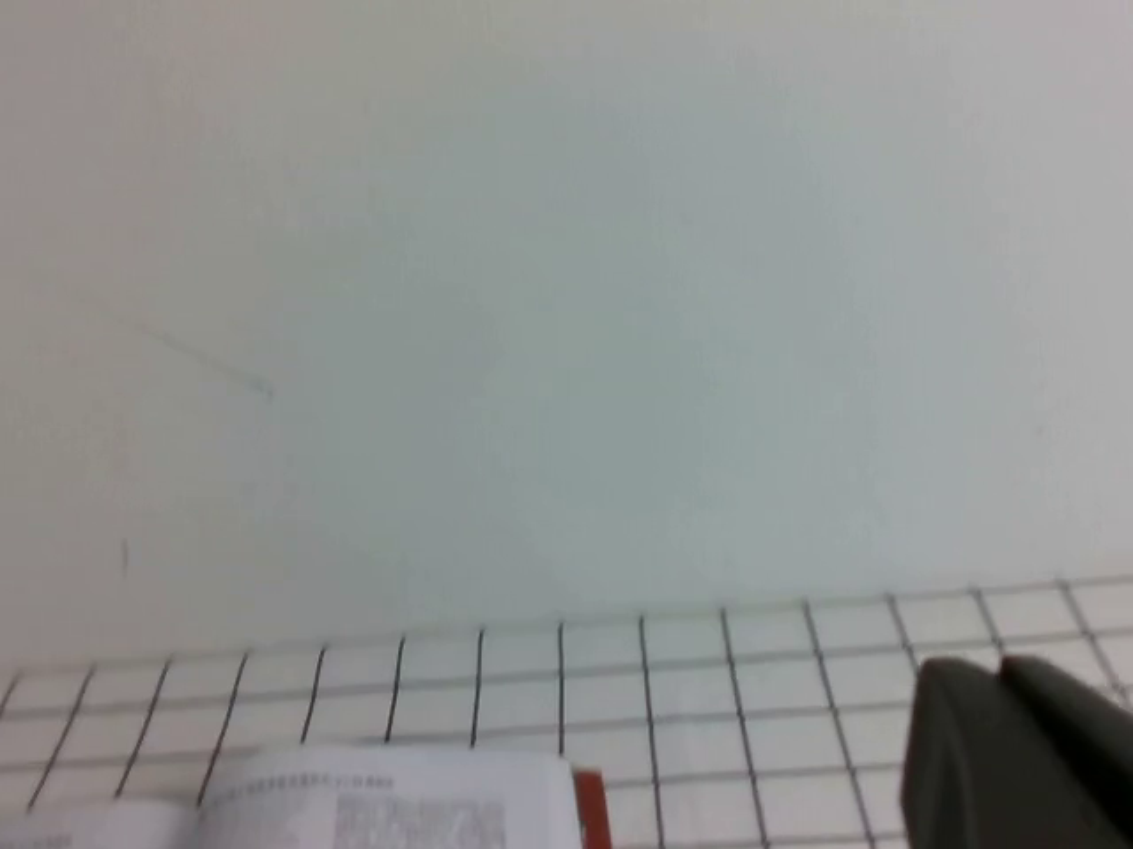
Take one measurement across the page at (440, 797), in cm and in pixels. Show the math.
Physical size ≈ 19.4 cm
Opposite edges: (208, 797), (574, 797)
Size in pixels = 574 − 208 = 366 px
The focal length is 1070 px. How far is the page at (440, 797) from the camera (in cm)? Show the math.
Depth = focal length × physical size / size in pixels = 1070 × 19.4 / 366 = 56.7 cm
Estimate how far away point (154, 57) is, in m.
0.44
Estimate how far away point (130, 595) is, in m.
0.62
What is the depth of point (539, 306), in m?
0.51
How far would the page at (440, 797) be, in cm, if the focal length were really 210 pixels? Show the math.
Depth = focal length × physical size / size in pixels = 210 × 19.4 / 366 = 11.1 cm
